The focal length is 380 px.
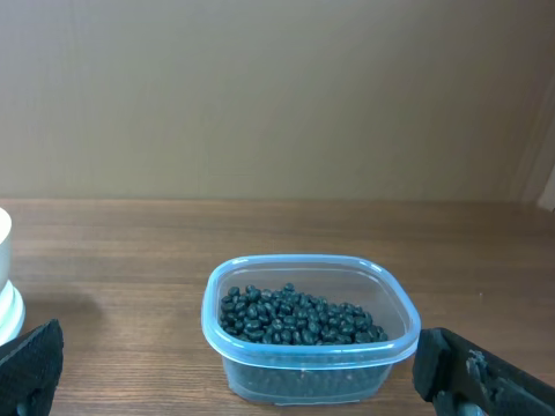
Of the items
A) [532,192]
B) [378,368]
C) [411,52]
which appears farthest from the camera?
[532,192]

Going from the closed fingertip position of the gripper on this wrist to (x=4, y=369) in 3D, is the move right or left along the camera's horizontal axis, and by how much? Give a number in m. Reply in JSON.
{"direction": "left", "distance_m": 0.044}

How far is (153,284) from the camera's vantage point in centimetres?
41.0

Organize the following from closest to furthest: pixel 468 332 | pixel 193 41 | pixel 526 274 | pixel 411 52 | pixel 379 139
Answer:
pixel 468 332, pixel 526 274, pixel 193 41, pixel 411 52, pixel 379 139

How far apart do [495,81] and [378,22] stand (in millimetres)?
211

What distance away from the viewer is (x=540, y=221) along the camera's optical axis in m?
0.634

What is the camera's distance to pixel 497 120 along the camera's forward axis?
633 millimetres

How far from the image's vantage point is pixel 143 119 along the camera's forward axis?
56.6 centimetres

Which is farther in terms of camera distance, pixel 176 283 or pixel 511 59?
pixel 511 59

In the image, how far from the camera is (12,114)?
538mm

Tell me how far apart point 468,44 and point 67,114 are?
2.007 feet

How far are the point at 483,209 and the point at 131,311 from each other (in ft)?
1.918

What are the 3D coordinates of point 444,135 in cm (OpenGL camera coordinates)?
(27.0, 11.8, -63.4)

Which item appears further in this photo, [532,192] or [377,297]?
[532,192]

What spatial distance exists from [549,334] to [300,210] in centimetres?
34.2

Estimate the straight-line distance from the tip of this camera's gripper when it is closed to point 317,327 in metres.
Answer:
0.209

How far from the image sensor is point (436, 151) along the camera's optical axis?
0.645 m

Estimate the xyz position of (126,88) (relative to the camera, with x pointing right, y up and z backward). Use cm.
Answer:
(-22.7, 18.0, -54.3)

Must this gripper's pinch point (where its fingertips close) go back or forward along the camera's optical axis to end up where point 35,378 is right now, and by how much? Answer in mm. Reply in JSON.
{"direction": "back", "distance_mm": 17}

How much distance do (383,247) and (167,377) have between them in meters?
0.331

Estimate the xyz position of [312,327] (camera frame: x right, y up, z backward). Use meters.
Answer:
(0.026, -0.091, -0.290)

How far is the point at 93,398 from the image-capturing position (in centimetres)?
27.7

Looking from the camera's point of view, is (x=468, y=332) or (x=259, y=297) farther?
(x=468, y=332)

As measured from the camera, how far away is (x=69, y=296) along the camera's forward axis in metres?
0.380

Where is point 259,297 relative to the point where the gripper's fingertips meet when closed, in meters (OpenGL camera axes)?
(-0.007, -0.040, -0.218)

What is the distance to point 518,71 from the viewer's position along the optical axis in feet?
1.973

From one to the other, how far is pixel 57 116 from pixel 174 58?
20.4 centimetres
